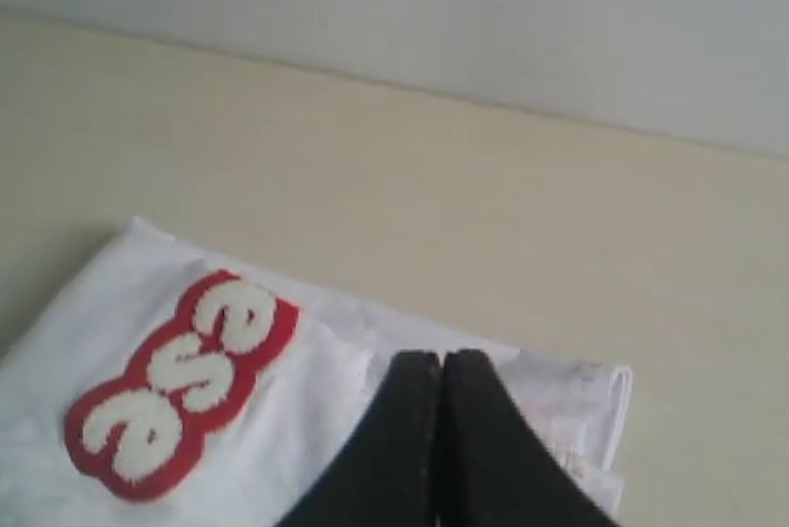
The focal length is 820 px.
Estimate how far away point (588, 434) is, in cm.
41.4
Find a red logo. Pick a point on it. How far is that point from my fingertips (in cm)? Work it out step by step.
Where the fingertips would meet: pixel (433, 404), depth ~ 12.0 cm
Red logo: pixel (135, 433), depth ~ 41.2 cm
Ahead = object depth - fingertip depth = 41.2 - 12.0 = 29.2 cm
Right of the fingertips ~ -15.0 cm
Down from the fingertips ~ 9.1 cm
Distance = sqrt(ahead**2 + right**2 + down**2) = sqrt(29.2**2 + (-15.0)**2 + 9.1**2) = 34.1 cm
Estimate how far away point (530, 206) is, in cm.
51.6
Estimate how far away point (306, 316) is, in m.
0.471
